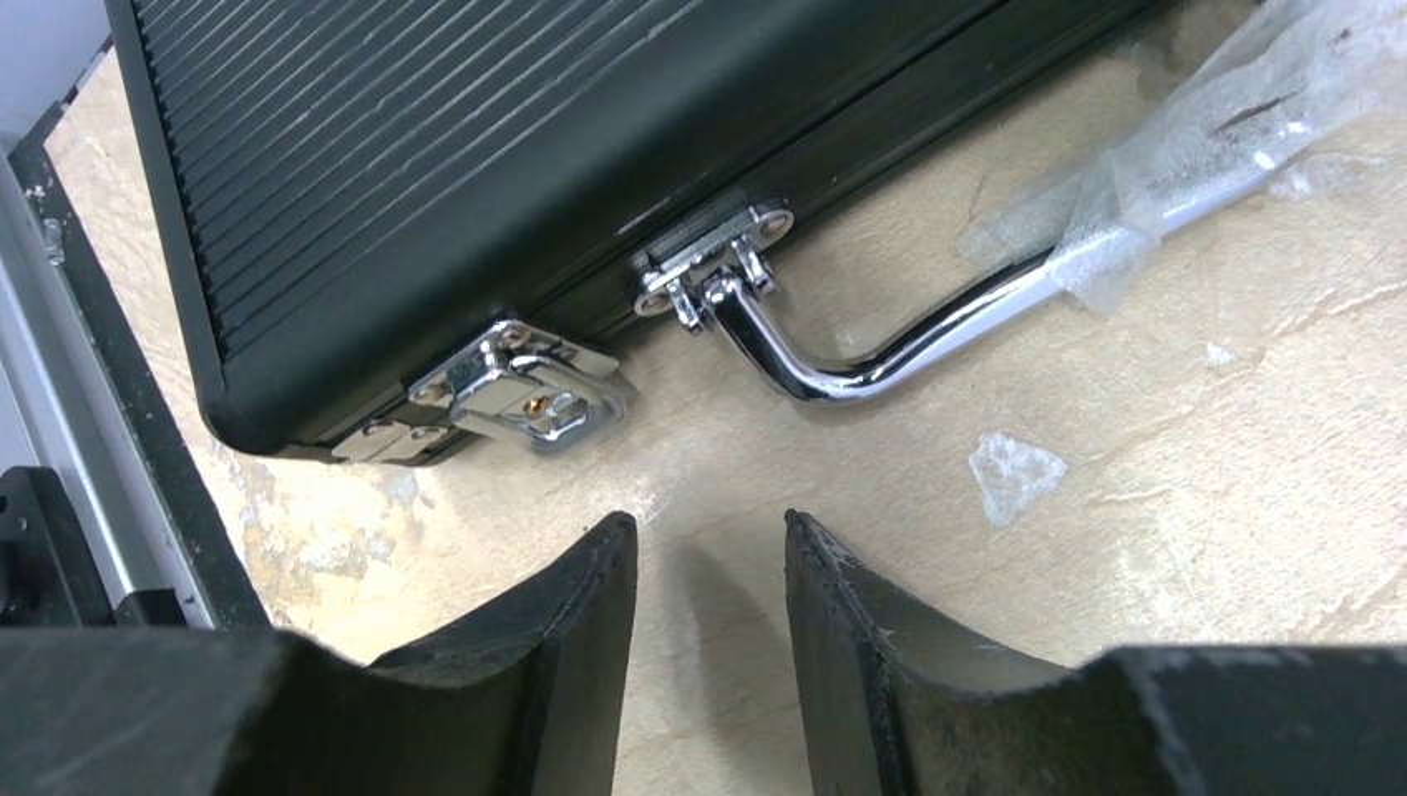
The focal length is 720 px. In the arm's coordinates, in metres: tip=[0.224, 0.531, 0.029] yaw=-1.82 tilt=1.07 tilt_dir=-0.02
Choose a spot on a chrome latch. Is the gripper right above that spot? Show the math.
Chrome latch: pixel (523, 390)
Where the gripper would land: (730, 537)
Offset right in the picture ≈ -0.028 m
Offset up in the picture ≈ 0.027 m
Picture right, in the arm's axes = (cos(yaw), sin(yaw)) = (cos(-1.82), sin(-1.82)) = (-0.247, -0.969)
Picture up, in the arm's axes = (-sin(yaw), cos(yaw)) = (0.969, -0.247)
Move = offset right · picture right + offset up · picture up = -0.028 · (-0.247, -0.969) + 0.027 · (0.969, -0.247) = (0.033, 0.020) m
Target = tip + move = (0.224, 0.531) + (0.033, 0.020) = (0.257, 0.551) m
Length of the move = √(0.033² + 0.020²) = 0.039 m
Lined up (within 0.02 m)? 0.039 ≥ 0.02, so no
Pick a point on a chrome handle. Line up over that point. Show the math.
Chrome handle: pixel (856, 382)
Where the gripper would land: (730, 537)
Offset right in the picture ≈ 0.032 m
Offset up in the picture ≈ 0.030 m
Picture right, in the arm's axes = (cos(yaw), sin(yaw)) = (cos(-1.82), sin(-1.82)) = (-0.247, -0.969)
Picture up, in the arm's axes = (-sin(yaw), cos(yaw)) = (0.969, -0.247)
Move = offset right · picture right + offset up · picture up = 0.032 · (-0.247, -0.969) + 0.030 · (0.969, -0.247) = (0.021, -0.038) m
Target = tip + move = (0.224, 0.531) + (0.021, -0.038) = (0.245, 0.493) m
Length of the move = √(0.021² + (-0.038)²) = 0.043 m
Already lined up (within 0.02 m)? 0.043 ≥ 0.02, so no
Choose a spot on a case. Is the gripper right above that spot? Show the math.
Case: pixel (498, 150)
Where the gripper would land: (730, 537)
Offset right in the picture ≈ -0.013 m
Offset up in the picture ≈ 0.060 m
Picture right, in the arm's axes = (cos(yaw), sin(yaw)) = (cos(-1.82), sin(-1.82)) = (-0.247, -0.969)
Picture up, in the arm's axes = (-sin(yaw), cos(yaw)) = (0.969, -0.247)
Move = offset right · picture right + offset up · picture up = -0.013 · (-0.247, -0.969) + 0.060 · (0.969, -0.247) = (0.061, -0.002) m
Target = tip + move = (0.224, 0.531) + (0.061, -0.002) = (0.285, 0.529) m
Length of the move = √(0.061² + (-0.002)²) = 0.061 m
Lined up (within 0.02 m)? 0.061 ≥ 0.02, so no
